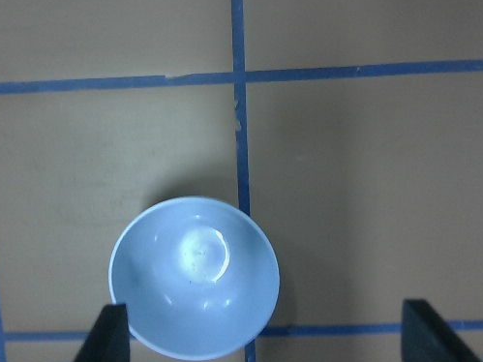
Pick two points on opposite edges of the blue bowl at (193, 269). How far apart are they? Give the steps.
True size ≈ 13.7 cm
Opposite edges: (153, 206), (236, 349)
Apparent size = √((236 − 153)² + (349 − 206)²) = 165 px
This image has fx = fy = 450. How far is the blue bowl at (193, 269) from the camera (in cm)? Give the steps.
Depth = focal length × true size ÷ apparent size = 450 × 13.7 ÷ 165 = 37.4 cm
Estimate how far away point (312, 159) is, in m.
0.397
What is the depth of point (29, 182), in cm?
41.0
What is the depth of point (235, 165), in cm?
40.1
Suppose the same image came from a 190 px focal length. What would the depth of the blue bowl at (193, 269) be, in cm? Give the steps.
Depth = focal length × true size ÷ apparent size = 190 × 13.7 ÷ 165 = 15.8 cm
